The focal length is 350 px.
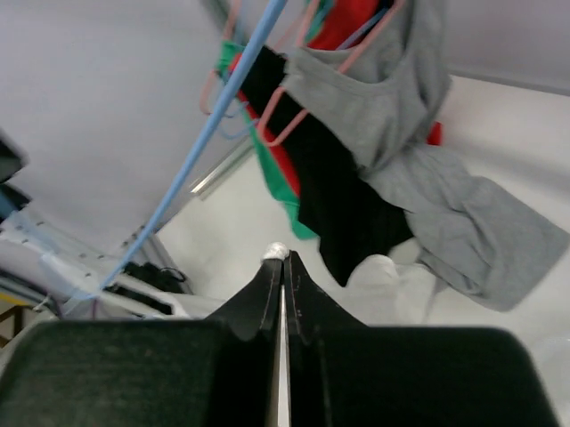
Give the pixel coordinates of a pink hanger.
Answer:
(272, 104)

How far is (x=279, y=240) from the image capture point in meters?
0.68

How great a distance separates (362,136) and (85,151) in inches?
23.76

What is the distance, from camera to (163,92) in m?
0.77

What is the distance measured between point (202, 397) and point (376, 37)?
454 mm

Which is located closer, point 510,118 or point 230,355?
point 230,355

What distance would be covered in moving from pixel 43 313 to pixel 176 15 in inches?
29.84

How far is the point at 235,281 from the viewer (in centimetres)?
66.6

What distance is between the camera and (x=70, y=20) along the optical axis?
0.62 metres

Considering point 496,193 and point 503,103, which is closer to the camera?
point 496,193

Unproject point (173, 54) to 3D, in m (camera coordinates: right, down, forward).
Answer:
(-0.243, -0.352, 0.742)

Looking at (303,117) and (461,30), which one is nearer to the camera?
(303,117)

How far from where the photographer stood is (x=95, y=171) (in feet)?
2.54

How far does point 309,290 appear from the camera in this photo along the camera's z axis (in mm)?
98

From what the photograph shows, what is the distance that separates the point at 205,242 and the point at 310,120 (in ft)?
1.46

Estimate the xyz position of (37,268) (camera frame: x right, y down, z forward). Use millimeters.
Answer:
(-572, 115, 792)

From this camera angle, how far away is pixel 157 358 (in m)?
0.03

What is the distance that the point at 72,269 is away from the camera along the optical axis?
0.54 m
